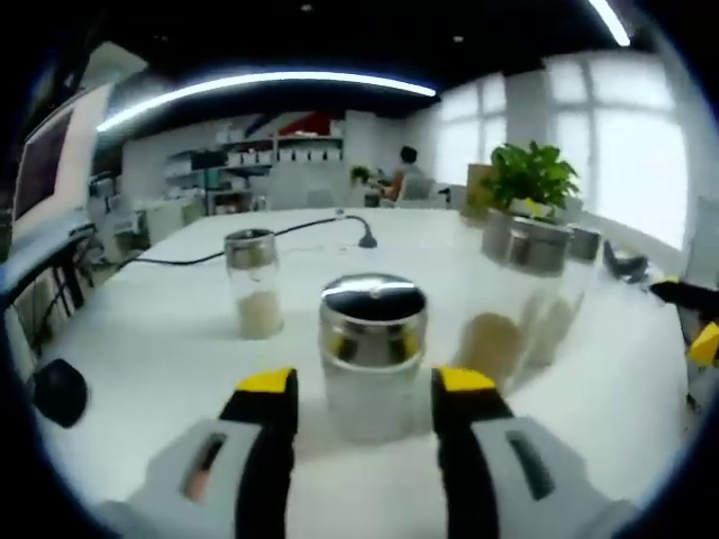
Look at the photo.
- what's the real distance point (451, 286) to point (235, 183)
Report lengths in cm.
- ~515.9 centimeters.
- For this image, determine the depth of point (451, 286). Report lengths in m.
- ~0.306 meters.
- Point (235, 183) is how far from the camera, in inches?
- ~165.2 inches.
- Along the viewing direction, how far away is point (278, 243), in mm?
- ~465 millimeters.
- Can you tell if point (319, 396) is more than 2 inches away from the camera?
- Yep.
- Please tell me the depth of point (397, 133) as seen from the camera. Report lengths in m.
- ~4.746 meters.
